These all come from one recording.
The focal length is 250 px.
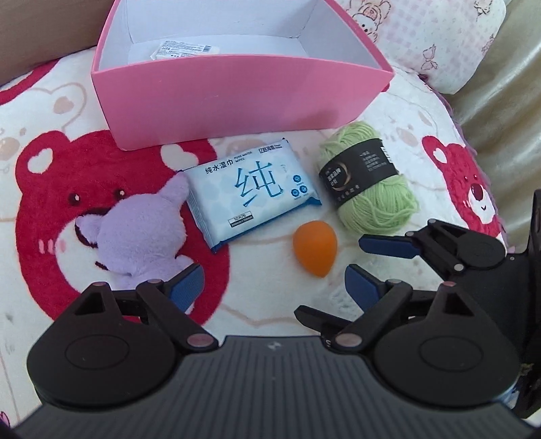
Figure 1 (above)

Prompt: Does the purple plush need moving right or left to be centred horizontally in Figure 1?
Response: right

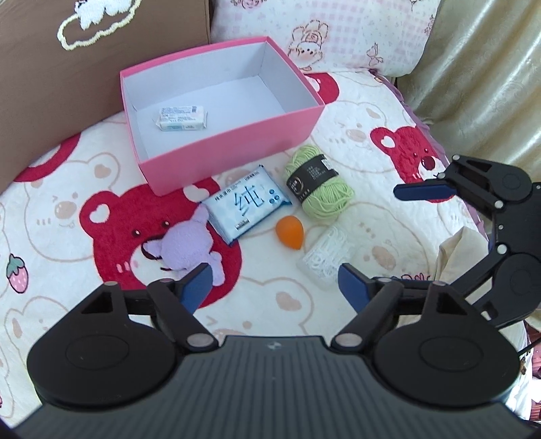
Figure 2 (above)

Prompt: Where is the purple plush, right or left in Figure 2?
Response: left

